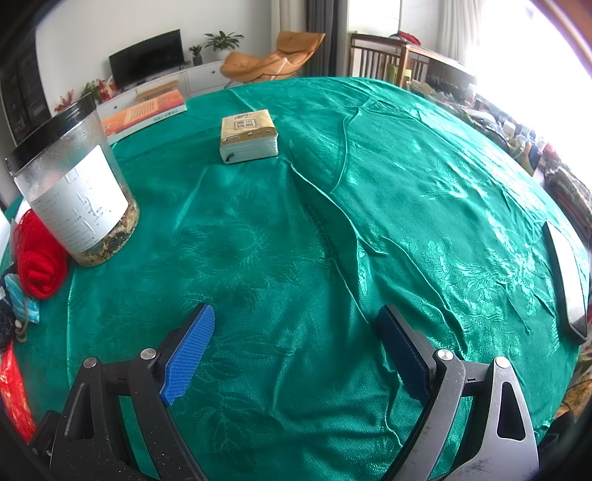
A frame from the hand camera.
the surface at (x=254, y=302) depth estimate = 0.118 meters.
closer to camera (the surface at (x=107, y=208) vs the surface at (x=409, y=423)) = The surface at (x=409, y=423).
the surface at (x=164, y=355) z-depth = 0.066 meters.
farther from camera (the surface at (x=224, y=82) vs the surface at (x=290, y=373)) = The surface at (x=224, y=82).
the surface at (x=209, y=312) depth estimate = 0.105 meters.
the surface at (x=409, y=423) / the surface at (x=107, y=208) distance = 0.222 meters.
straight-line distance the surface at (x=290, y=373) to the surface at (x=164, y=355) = 0.057 meters.
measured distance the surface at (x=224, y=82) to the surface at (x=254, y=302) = 2.779 meters.
